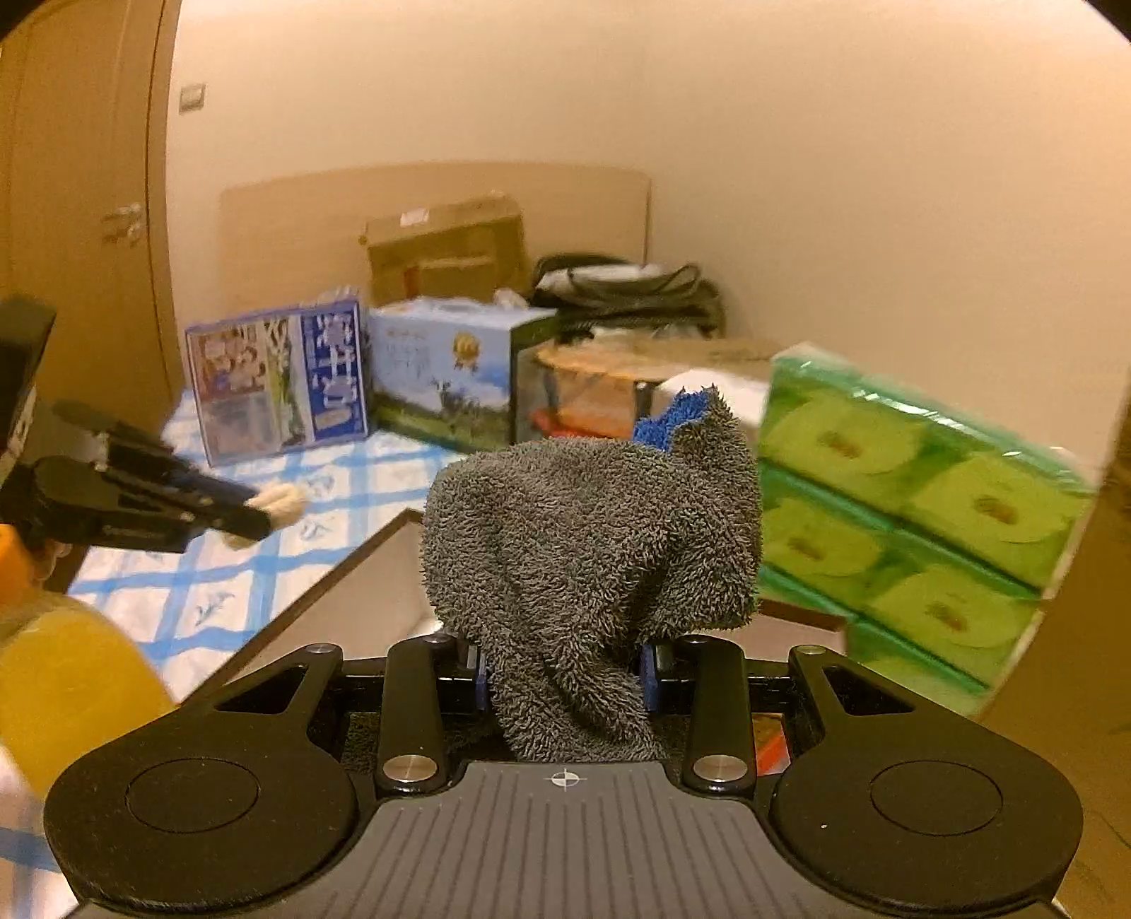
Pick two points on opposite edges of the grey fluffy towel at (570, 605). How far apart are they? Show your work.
Real span ≈ 6.2 cm
Opposite edges: (462, 636), (759, 553)
Span in pixels = √((759 - 462)² + (636 - 553)²) = 308 px
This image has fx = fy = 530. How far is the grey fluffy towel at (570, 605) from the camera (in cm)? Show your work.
Distance = focal length × real span / span in pixels = 530 × 6.2 / 308 = 10.7 cm
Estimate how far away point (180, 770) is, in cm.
4.6
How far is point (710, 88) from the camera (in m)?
1.137
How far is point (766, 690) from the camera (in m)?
0.085
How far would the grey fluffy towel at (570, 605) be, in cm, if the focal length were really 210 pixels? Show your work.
Distance = focal length × real span / span in pixels = 210 × 6.2 / 308 = 4.2 cm
